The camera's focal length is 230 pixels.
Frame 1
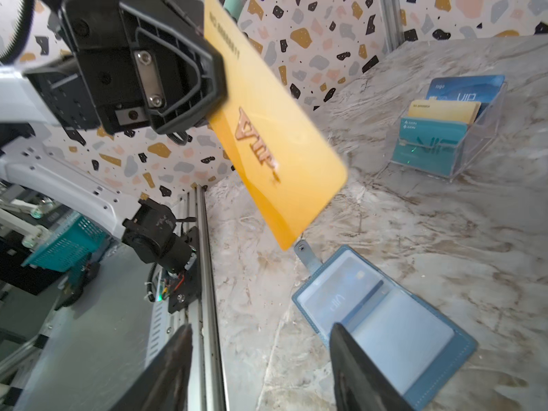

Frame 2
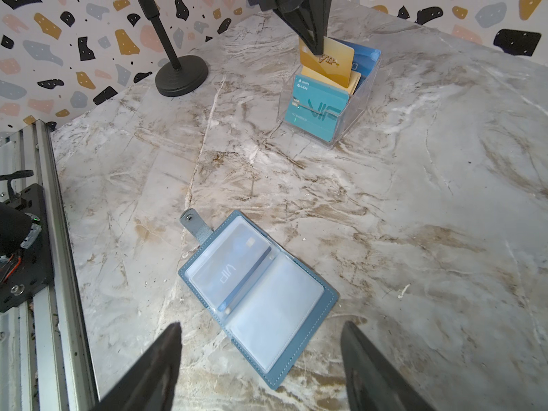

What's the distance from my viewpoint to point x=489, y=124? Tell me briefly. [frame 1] 314 millimetres.
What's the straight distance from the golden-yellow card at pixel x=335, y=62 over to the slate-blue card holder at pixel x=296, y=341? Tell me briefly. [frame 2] 315 millimetres or so.
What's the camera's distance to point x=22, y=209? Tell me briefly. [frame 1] Roughly 967 millimetres from the viewpoint.
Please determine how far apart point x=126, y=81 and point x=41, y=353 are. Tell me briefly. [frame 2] ~549 millimetres
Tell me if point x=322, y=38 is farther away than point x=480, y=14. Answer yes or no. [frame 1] Yes
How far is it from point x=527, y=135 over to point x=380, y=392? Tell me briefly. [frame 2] Around 396 millimetres, point to point.
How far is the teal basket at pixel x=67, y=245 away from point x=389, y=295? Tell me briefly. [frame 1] Around 919 millimetres, point to point.
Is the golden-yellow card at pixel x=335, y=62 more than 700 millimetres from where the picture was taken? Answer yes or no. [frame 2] No
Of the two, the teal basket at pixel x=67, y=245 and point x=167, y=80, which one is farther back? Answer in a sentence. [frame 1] It's the teal basket at pixel x=67, y=245.
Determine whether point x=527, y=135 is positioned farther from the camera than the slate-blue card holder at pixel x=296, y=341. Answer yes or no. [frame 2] Yes
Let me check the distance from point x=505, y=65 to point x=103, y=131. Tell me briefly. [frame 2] Around 697 millimetres.
